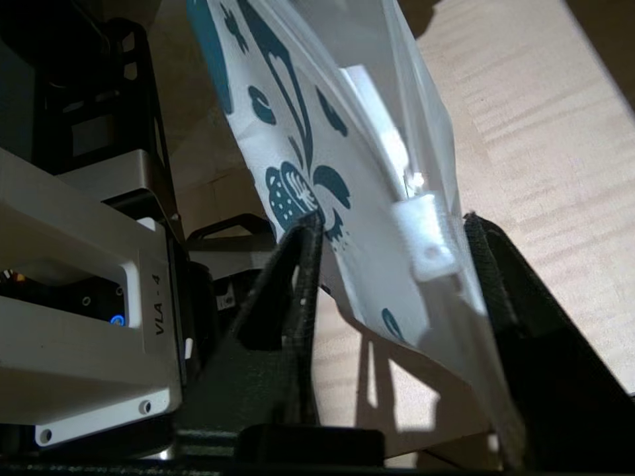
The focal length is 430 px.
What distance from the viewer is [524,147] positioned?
229mm

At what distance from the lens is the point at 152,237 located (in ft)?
1.500

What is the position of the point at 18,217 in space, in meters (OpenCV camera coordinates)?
(-0.199, -0.013, 0.305)

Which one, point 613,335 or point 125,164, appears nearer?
point 613,335

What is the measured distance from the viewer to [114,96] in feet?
1.810

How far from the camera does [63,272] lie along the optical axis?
45.6 cm

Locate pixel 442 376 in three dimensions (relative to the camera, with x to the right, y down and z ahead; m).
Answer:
(0.062, 0.068, 0.205)

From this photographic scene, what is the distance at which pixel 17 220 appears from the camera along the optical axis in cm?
30.6

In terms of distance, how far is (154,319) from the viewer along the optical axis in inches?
16.35

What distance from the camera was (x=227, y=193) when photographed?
1.277 meters

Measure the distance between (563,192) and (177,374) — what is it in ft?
1.207

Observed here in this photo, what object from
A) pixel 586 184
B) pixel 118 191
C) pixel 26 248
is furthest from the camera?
pixel 118 191

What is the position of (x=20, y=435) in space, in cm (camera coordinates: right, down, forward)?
(-27.6, 18.5, 42.4)

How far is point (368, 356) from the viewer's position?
0.722 feet

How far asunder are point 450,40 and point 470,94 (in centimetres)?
4.5

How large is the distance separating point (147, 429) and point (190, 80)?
52.26 inches

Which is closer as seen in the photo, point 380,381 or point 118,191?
point 380,381

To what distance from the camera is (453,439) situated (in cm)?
19.8

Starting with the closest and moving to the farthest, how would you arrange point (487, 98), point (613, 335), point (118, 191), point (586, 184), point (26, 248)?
point (613, 335) < point (586, 184) < point (487, 98) < point (26, 248) < point (118, 191)

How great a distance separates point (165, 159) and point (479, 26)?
1.299 ft

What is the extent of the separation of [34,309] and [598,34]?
1.279ft

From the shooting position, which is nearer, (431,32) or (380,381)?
(380,381)

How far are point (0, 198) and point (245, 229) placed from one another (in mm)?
633
